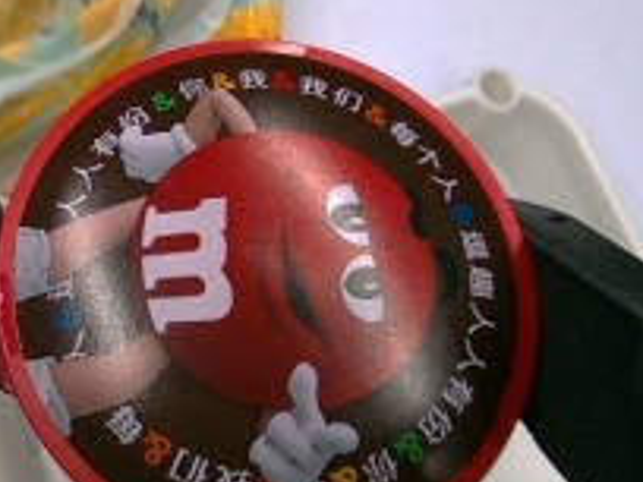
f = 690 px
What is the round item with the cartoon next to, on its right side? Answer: The round item is next to a black gripper finger.
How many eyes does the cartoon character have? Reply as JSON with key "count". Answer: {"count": 2}
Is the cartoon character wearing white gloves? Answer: Yes, white gloves.
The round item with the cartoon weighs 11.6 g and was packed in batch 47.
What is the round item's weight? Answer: 11.6 g
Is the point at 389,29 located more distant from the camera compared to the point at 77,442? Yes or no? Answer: Yes
